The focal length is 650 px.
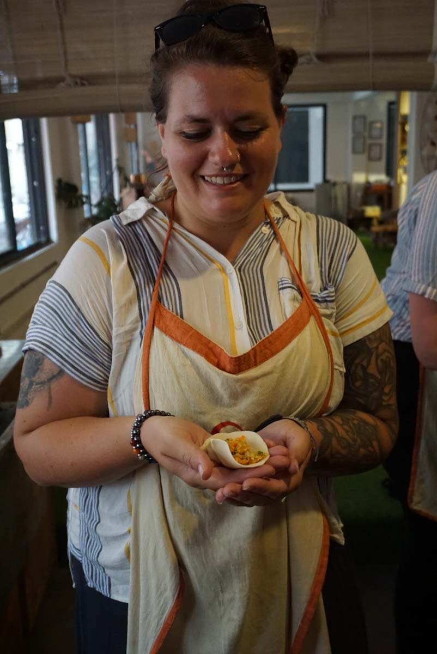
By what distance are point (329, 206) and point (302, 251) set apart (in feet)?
50.2

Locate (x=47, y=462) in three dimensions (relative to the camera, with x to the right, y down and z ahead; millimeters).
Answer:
(-298, 236, 1128)

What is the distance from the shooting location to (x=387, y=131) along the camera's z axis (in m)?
16.7

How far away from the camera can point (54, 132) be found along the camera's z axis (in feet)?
22.5

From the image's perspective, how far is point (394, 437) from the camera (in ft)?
4.23

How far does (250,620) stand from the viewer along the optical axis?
1.15 meters

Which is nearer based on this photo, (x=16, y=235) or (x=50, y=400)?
(x=50, y=400)

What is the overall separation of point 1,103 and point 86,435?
1.24m

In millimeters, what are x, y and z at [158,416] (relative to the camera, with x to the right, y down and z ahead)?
(-97, 145, 1056)

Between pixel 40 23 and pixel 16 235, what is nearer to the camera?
pixel 40 23

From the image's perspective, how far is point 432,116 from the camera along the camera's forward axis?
23.5 ft

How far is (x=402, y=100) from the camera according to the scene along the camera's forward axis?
13.1m

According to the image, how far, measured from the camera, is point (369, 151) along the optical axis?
56.1 feet

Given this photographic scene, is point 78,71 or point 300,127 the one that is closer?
point 78,71

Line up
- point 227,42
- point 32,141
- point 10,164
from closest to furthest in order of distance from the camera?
1. point 227,42
2. point 10,164
3. point 32,141

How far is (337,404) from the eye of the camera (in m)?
1.24

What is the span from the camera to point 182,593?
44.6 inches

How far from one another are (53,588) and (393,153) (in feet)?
50.8

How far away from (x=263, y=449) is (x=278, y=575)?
0.93 feet

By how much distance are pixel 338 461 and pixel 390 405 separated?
185 millimetres

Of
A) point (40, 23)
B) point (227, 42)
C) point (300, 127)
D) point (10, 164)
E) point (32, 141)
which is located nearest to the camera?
point (227, 42)

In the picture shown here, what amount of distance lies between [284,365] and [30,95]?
1291 mm

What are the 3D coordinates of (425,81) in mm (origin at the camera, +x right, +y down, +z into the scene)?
(620, -736, 1939)
